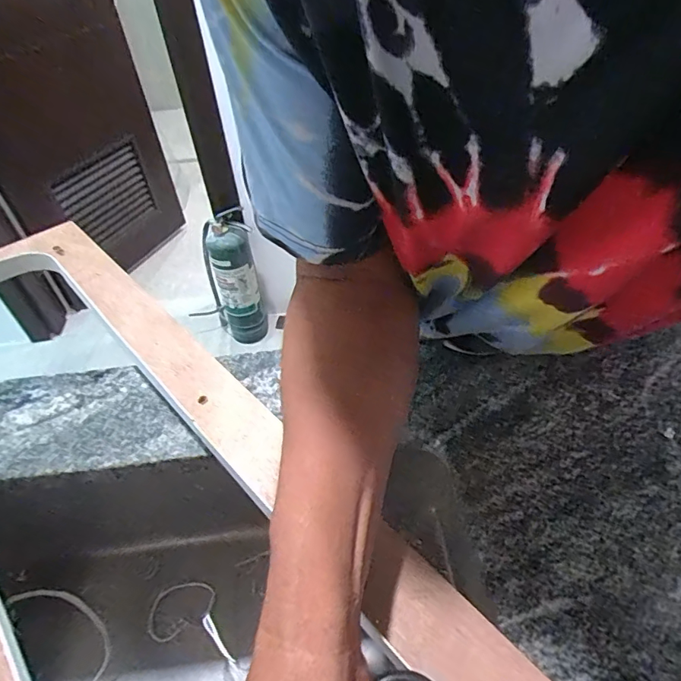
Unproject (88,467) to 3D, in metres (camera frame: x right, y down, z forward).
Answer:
(-0.185, 0.093, 0.348)

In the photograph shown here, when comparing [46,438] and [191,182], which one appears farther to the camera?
[191,182]

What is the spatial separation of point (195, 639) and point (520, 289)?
1.443 feet

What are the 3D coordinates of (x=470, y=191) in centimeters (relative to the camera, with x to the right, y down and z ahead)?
(6.2, -7.1, 22.5)

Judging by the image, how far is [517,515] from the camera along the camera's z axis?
1.008 ft

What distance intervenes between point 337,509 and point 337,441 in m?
0.03

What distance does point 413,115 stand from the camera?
20.7 centimetres

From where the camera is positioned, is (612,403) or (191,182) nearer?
(612,403)

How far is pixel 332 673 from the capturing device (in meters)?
0.18

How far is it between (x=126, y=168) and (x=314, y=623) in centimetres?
198.3

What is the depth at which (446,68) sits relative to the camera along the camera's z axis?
19.2cm

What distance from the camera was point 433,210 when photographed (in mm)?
242

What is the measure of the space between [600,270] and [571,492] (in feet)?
0.53

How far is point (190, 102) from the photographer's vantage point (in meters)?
1.28

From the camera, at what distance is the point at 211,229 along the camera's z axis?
1385 mm

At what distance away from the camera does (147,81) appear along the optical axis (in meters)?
2.04

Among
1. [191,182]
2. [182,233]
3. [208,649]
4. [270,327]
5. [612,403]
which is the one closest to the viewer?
[612,403]

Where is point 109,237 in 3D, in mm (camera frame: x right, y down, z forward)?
(-891, -396, 1820)

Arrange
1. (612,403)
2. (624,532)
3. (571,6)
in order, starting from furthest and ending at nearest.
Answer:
1. (612,403)
2. (624,532)
3. (571,6)

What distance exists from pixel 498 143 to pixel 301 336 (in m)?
0.15

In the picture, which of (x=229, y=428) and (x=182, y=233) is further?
(x=182, y=233)

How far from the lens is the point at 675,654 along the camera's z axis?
25.0cm

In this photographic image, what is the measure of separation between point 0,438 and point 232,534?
0.867 ft
